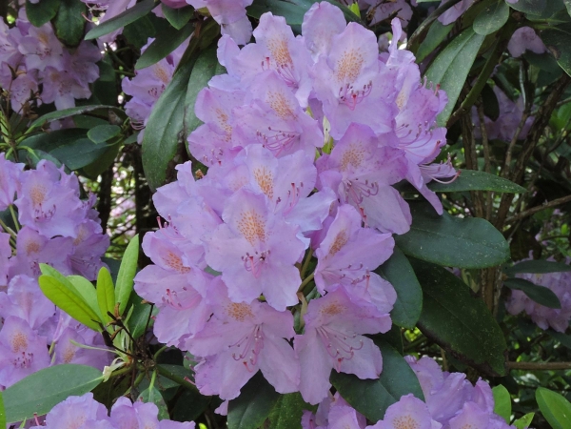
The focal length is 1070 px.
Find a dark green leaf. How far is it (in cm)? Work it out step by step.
Position in the image: (165, 128)
Endpoints: (150, 187), (187, 63)
Size in the image = sqrt((187 - 150)^2 + (187 - 63)^2) = 129 px
Actual size: about 9.2 cm
Distance = focal length * actual size / size in the image = 1070 * 9.2 / 129 = 76.3 cm
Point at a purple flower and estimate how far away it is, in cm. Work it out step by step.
Position in the image: (244, 346)
Endpoints: (196, 334), (298, 364)
Size in the image = sqrt((298 - 196)^2 + (364 - 334)^2) = 106 px
Actual size: about 5.9 cm
Distance = focal length * actual size / size in the image = 1070 * 5.9 / 106 = 59.6 cm
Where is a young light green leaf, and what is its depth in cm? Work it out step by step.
Position in the image: (127, 274)
Endpoints: (119, 314), (136, 234)
Size in the image = sqrt((136 - 119)^2 + (314 - 234)^2) = 82 px
Actual size: about 5.1 cm
Distance = focal length * actual size / size in the image = 1070 * 5.1 / 82 = 66.5 cm
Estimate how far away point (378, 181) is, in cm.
61.8
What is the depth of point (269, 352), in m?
0.60
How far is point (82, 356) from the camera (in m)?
0.71
